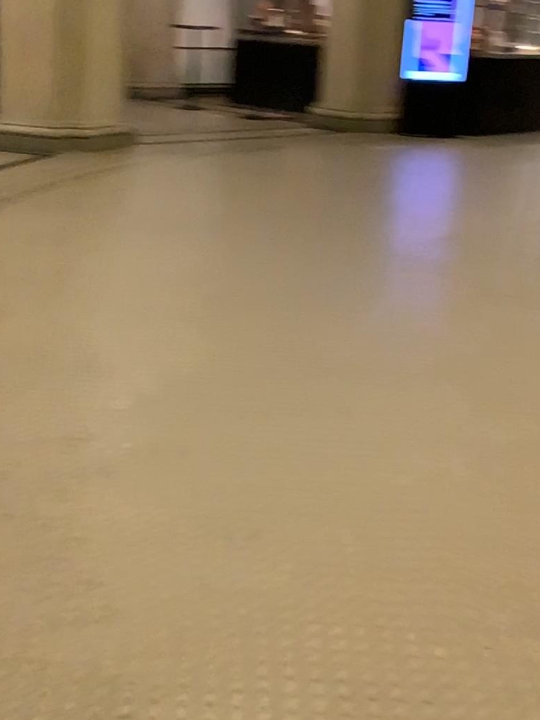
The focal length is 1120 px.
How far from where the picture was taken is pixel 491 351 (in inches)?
187

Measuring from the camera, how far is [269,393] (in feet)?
13.5

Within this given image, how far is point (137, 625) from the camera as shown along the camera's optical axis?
259 centimetres

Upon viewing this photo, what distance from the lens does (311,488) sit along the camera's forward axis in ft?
11.0

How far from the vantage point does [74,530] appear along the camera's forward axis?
3.00 metres

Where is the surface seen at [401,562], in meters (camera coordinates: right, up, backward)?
(0.34, -0.52, -2.96)

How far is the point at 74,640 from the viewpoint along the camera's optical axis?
8.21ft

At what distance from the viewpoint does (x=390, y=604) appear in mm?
2750

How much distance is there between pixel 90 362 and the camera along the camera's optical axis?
4.28m

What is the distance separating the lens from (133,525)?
120 inches
